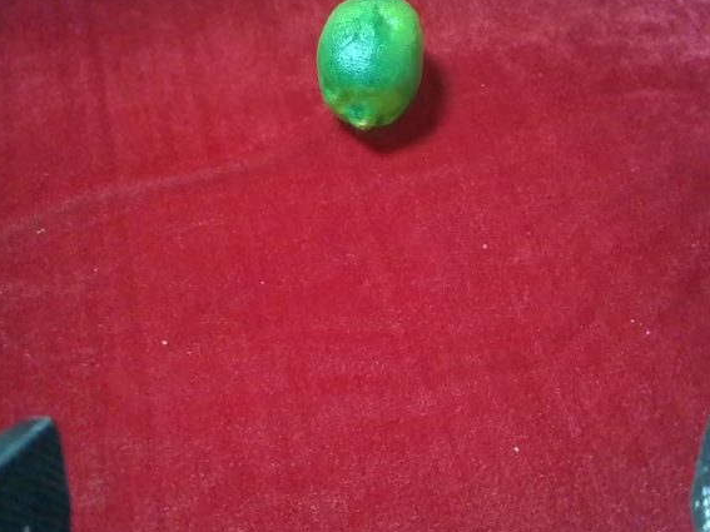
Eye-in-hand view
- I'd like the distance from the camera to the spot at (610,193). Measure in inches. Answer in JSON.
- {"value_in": 16.3}
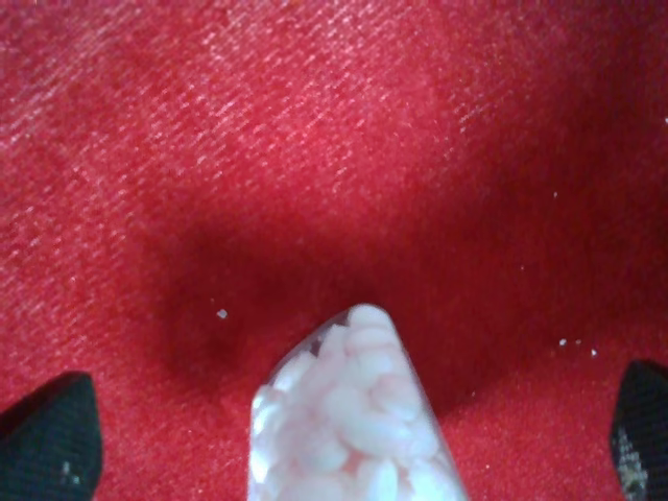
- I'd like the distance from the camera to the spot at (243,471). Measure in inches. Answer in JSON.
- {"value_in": 6.1}
